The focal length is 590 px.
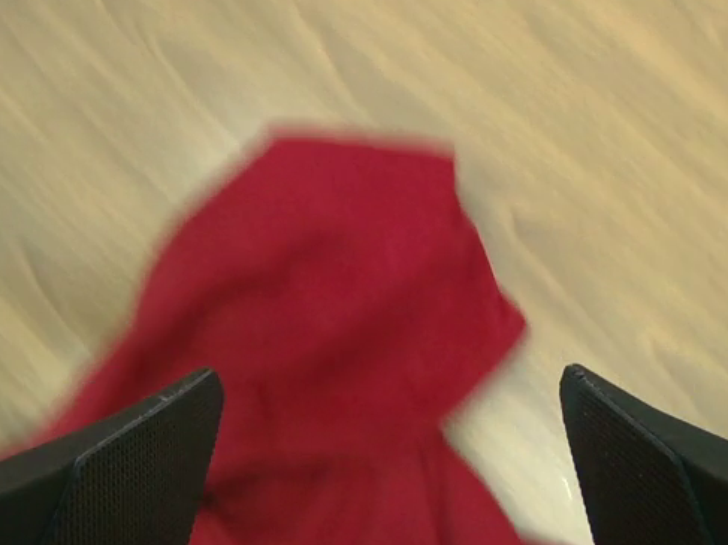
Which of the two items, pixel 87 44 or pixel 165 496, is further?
pixel 87 44

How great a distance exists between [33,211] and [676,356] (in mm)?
387

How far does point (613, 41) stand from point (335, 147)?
186 mm

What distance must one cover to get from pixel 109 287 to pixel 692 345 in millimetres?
338

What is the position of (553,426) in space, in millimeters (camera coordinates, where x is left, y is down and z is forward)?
(-105, 85, 315)

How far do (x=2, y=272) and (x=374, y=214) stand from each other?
23.3 cm

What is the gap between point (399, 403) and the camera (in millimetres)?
314

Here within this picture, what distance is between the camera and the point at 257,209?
0.30m

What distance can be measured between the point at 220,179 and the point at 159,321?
11.2 centimetres

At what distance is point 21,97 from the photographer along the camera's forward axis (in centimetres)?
38.4

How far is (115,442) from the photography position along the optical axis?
0.10m

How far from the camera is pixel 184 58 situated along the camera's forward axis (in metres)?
0.38

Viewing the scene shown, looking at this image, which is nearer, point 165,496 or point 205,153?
point 165,496

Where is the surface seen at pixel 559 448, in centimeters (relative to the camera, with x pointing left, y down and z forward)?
(-10.8, 9.7, 31.2)

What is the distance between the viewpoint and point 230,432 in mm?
276

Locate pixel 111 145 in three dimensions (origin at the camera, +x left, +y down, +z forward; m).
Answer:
(0.153, -0.077, 0.372)

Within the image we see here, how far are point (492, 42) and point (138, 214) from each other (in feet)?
0.78

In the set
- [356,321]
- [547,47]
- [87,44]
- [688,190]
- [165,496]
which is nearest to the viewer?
[165,496]

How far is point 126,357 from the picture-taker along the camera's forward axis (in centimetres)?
27.9

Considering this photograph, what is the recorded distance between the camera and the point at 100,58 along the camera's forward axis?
0.38 m

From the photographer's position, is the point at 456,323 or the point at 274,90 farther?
the point at 274,90

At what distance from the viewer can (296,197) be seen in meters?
0.30

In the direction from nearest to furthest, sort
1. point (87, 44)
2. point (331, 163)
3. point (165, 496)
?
point (165, 496) < point (331, 163) < point (87, 44)
